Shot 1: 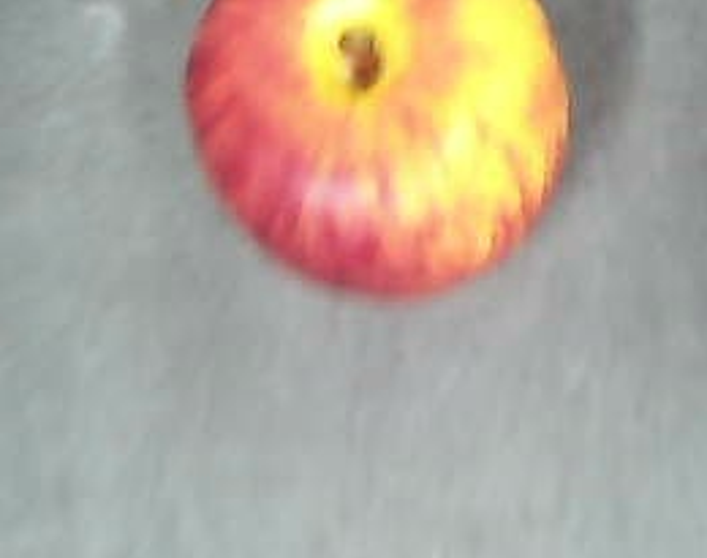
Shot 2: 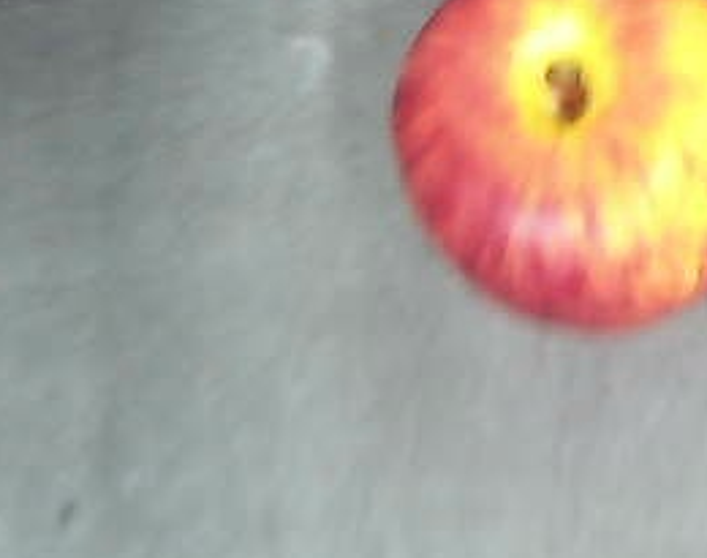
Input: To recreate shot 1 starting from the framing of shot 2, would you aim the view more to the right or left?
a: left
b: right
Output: b
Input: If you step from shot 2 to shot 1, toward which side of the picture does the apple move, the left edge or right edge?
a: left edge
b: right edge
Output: a
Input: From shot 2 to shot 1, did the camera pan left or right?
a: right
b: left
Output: a
